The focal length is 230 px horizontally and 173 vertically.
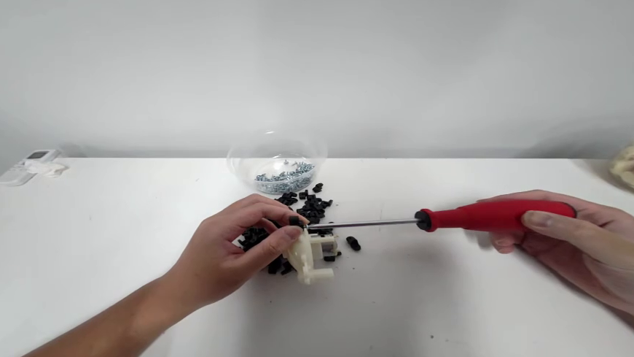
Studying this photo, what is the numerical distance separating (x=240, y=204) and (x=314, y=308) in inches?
6.19

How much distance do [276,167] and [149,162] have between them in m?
0.25

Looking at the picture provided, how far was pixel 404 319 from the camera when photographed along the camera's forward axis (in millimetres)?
218

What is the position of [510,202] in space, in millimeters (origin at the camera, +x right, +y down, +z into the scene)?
(163, 29, 221)

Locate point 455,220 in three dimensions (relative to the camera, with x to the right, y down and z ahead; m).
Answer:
(0.113, 0.047, 0.208)

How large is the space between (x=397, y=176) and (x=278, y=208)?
0.691ft

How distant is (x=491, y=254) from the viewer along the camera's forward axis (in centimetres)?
26.8

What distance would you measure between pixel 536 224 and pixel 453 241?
97mm

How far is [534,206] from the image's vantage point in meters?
0.22

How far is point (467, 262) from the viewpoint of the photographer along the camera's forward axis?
25.9 centimetres

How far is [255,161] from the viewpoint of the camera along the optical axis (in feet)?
1.25

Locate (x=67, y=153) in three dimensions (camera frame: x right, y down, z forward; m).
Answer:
(-0.643, -0.088, 0.509)

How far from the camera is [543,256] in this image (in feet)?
0.86

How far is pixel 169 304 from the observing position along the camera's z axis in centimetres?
16.1

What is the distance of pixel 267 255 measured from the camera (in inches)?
7.01

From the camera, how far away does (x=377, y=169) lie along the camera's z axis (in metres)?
0.36
